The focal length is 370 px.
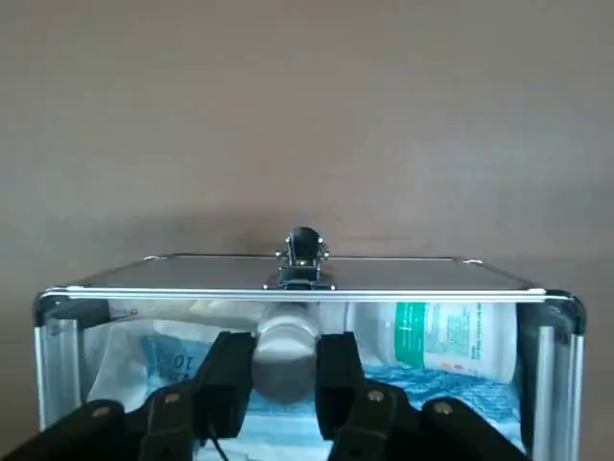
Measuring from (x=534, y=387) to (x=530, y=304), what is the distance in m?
0.040

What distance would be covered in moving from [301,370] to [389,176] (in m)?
0.182

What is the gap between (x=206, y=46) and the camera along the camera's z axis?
27.5 cm

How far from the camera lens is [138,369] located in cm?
19.5

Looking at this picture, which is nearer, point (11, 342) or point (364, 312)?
point (364, 312)

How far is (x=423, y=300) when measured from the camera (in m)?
0.164

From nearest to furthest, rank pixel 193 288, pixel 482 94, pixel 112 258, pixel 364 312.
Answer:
pixel 193 288, pixel 364 312, pixel 482 94, pixel 112 258

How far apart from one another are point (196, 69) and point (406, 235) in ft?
0.658

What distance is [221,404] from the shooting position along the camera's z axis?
0.352 feet

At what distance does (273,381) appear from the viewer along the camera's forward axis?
13.1cm

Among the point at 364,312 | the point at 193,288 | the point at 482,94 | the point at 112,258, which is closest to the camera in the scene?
the point at 193,288

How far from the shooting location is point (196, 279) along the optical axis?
19.4 centimetres

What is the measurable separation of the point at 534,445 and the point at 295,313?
13.4cm

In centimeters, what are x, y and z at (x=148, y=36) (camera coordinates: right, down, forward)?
(-12.1, -14.8, 27.6)

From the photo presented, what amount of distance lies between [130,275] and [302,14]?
0.216 meters

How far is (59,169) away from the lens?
28.7 centimetres

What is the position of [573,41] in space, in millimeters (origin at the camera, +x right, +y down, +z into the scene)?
(188, -138, 263)

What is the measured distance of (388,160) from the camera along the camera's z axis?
0.901 ft

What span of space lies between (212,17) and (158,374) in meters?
0.247

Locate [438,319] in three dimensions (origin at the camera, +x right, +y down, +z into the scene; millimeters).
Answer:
(63, 41, 180)

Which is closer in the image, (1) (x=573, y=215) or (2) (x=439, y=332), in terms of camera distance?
(2) (x=439, y=332)

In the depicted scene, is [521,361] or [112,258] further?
[112,258]

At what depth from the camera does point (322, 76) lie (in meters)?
0.272
